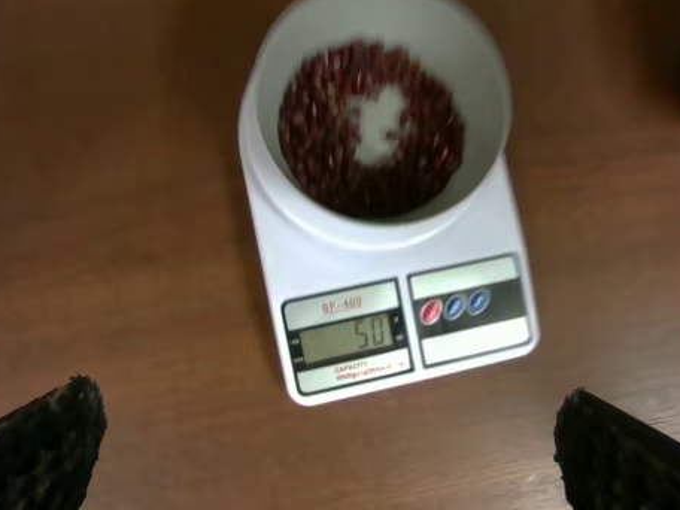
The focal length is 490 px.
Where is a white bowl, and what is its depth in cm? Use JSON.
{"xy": [395, 11], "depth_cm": 24.2}
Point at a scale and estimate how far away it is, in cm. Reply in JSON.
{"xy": [400, 294], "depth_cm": 28.0}
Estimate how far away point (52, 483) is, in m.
0.08
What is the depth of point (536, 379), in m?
0.30
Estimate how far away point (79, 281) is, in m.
0.28
